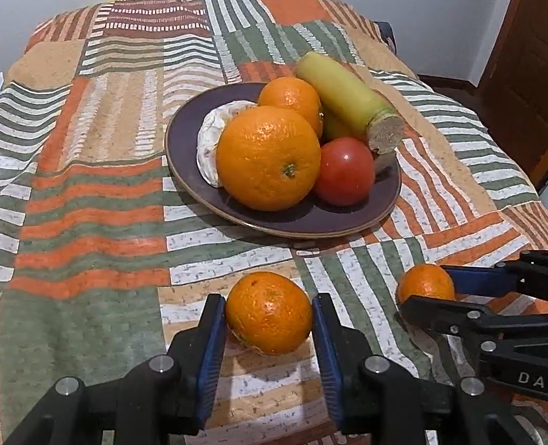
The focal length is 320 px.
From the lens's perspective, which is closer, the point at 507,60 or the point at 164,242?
the point at 164,242

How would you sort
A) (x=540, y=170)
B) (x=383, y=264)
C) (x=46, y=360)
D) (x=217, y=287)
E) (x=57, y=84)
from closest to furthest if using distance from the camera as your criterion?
(x=46, y=360) < (x=217, y=287) < (x=383, y=264) < (x=57, y=84) < (x=540, y=170)

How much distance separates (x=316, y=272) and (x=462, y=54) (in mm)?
2205

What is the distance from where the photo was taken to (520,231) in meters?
0.244

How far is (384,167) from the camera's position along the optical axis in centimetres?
25.6

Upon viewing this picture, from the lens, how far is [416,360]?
16.0 cm

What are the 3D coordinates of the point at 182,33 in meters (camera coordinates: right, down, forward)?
(-0.142, -0.294, 0.422)

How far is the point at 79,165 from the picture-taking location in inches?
8.77

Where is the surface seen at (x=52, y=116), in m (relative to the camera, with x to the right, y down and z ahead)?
(-0.233, -0.111, 0.266)

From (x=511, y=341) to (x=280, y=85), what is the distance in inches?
8.70

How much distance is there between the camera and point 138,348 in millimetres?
150

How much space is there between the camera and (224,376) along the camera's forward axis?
0.482ft

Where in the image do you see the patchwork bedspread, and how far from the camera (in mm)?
(86, 219), 196 mm

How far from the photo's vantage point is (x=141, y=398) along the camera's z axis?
62 mm

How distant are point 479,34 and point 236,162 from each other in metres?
2.267

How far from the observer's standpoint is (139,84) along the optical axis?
0.331m

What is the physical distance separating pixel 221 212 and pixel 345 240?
0.277 feet

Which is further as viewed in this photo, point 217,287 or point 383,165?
point 383,165
